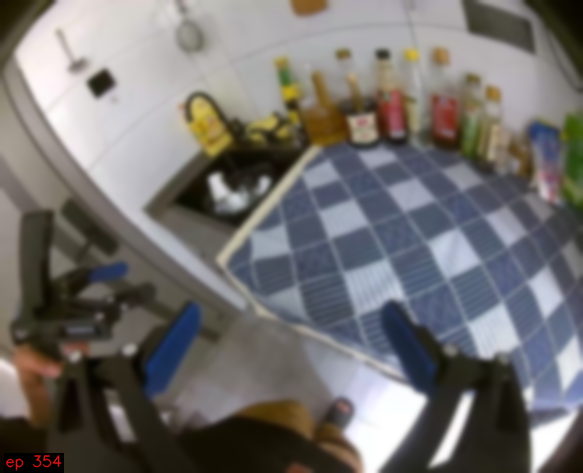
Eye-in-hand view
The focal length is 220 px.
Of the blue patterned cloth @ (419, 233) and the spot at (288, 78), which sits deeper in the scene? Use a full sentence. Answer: From the camera's viewpoint, the farther of the blue patterned cloth @ (419, 233) and the spot at (288, 78) is the spot at (288, 78).
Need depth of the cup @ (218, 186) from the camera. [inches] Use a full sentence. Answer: The estimated depth of the cup @ (218, 186) from the camera is 27.7 in.
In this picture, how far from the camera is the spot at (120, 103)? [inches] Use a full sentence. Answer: From where the picture was taken, the spot at (120, 103) is about 19.5 in away.
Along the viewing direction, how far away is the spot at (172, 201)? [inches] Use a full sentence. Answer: The distance between the lens and the spot at (172, 201) is 28.4 in.
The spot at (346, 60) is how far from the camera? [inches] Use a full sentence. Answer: The distance between the lens and the spot at (346, 60) is 14.3 in.
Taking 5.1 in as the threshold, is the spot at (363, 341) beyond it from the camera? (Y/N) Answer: Y
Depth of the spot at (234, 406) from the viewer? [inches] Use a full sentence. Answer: Along the camera's viewing axis, the spot at (234, 406) is 39.6 in out.
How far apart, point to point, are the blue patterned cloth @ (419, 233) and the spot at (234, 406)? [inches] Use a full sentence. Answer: The distance of the blue patterned cloth @ (419, 233) from the spot at (234, 406) is about 50.8 in.
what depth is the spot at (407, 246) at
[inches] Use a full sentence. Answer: In camera coordinates, the spot at (407, 246) has a depth of 12.8 in.
